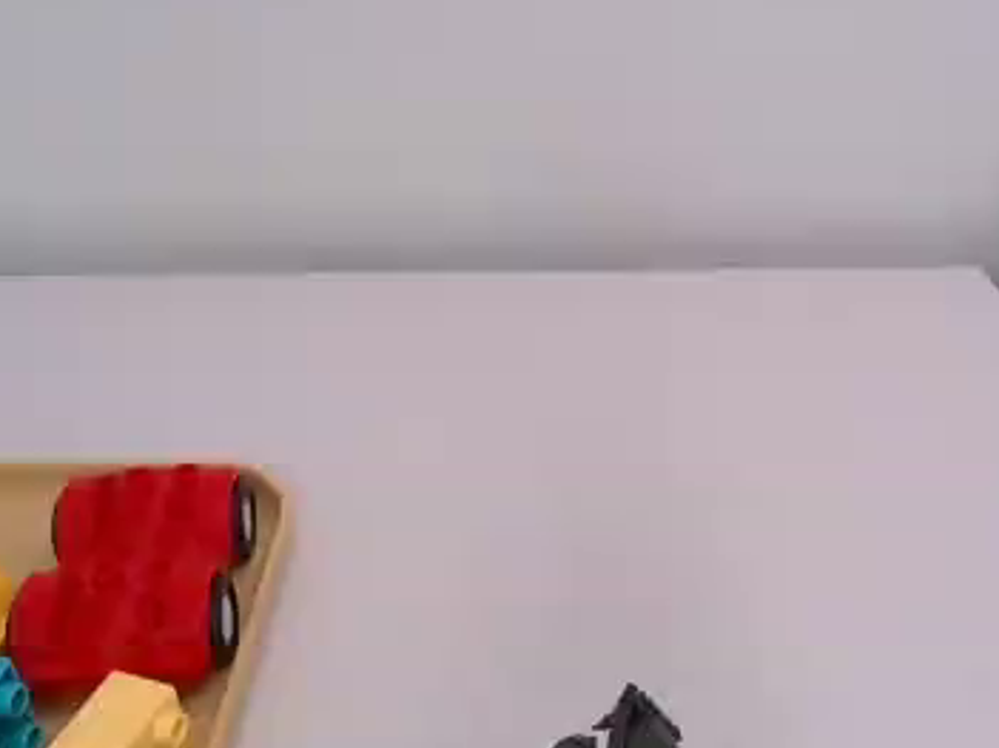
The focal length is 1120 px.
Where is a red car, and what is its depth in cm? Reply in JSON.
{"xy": [140, 598], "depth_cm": 32.8}
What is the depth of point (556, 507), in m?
0.412
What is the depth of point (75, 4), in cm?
51.7
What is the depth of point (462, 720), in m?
0.329
